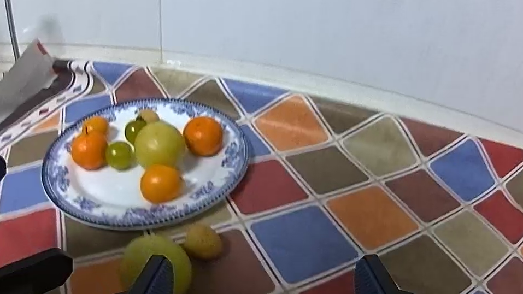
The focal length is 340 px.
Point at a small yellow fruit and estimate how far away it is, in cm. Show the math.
Pixel: (203, 242)
Edge pixels: (185, 235), (223, 248)
Size in the image = sqrt((223 - 185)**2 + (248 - 235)**2) = 40 px
Physical size ~ 2.9 cm
Depth = focal length * physical size / size in the image = 340 * 2.9 / 40 = 24.6 cm
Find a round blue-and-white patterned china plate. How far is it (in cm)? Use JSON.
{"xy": [105, 198], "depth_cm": 28.6}
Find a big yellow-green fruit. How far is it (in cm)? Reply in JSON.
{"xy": [160, 143], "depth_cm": 29.4}
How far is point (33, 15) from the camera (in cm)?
45.2
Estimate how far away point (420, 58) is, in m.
0.352
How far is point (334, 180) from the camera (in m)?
0.339
